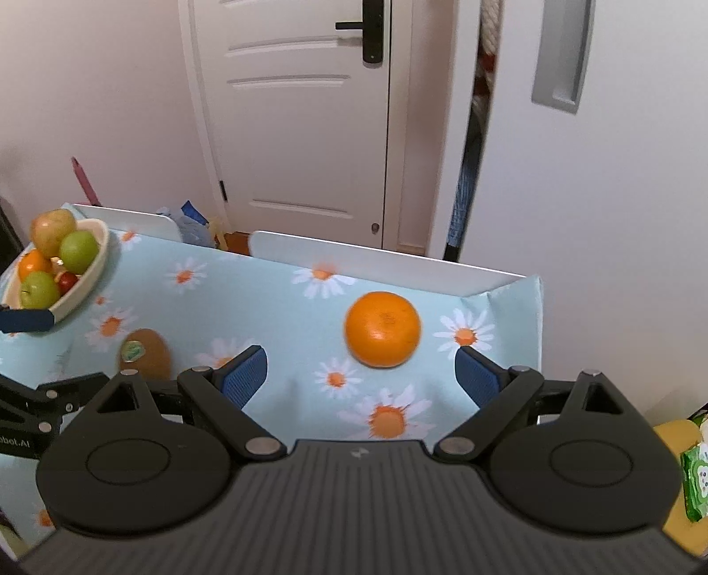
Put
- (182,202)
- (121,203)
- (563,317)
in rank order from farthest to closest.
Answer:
1. (182,202)
2. (121,203)
3. (563,317)

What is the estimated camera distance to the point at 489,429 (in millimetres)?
61

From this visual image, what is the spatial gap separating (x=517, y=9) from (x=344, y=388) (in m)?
0.334

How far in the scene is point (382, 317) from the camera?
0.234 metres

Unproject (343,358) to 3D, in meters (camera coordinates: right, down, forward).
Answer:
(-0.012, 0.069, 0.257)

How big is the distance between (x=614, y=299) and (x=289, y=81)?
1.142 m

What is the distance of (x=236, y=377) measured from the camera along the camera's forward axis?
4.08 inches

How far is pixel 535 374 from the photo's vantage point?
0.084 metres

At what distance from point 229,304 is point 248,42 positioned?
1102 millimetres

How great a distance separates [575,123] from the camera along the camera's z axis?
22.7 centimetres

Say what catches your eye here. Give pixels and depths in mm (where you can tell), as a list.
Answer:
- kiwi (145, 354): 211 mm
- green packet (697, 480)
- bowl (95, 266): 288 mm

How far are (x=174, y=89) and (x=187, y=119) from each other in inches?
6.26

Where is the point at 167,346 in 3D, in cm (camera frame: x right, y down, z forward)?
(-17.3, 6.8, 25.8)

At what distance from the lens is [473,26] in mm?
199

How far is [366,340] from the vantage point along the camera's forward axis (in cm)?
23.3

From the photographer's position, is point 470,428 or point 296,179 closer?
point 470,428

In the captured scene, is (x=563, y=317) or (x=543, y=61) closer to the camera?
(x=543, y=61)

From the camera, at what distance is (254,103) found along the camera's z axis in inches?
43.34
